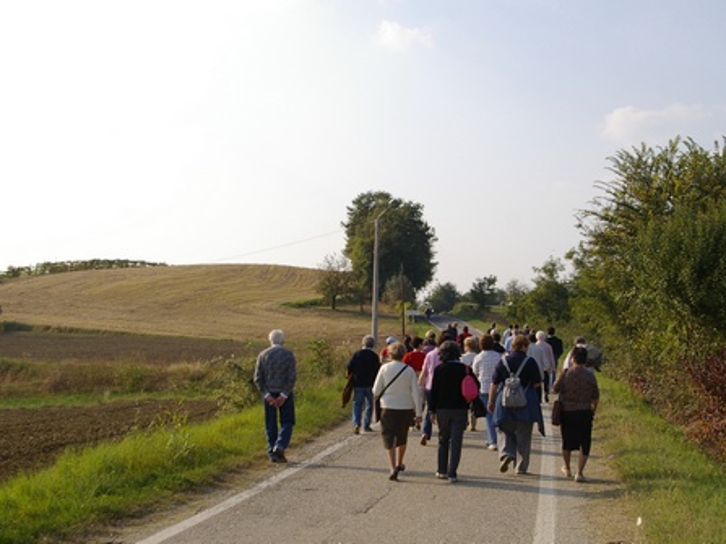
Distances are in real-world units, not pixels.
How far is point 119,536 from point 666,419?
1398 cm

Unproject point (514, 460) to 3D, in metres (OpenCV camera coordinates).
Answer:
(2.00, 2.49, 11.78)

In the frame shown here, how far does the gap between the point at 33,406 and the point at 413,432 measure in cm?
2337

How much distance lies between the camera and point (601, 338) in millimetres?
32454

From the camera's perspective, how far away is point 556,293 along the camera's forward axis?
175 ft

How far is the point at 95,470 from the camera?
33.8 ft

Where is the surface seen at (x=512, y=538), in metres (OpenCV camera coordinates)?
(1.33, 2.37, 7.92)

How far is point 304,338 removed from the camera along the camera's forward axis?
2207 inches

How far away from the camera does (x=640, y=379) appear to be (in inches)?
926

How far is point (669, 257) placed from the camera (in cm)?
1789

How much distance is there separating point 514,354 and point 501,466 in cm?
149

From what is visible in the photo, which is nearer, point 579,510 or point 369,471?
point 579,510

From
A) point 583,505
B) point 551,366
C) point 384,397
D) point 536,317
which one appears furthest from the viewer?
point 536,317

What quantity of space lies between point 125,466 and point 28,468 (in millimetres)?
6799

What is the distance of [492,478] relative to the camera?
11.3 meters

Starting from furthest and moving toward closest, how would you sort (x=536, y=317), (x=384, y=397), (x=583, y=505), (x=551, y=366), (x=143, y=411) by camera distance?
(x=536, y=317), (x=143, y=411), (x=551, y=366), (x=384, y=397), (x=583, y=505)

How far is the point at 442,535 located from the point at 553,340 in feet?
47.2

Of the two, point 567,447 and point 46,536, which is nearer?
point 46,536

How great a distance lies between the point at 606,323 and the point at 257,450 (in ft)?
57.6

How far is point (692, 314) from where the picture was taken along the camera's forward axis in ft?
58.2

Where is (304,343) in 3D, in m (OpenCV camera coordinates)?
(-3.38, 4.14, 51.93)

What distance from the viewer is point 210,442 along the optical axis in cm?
1285
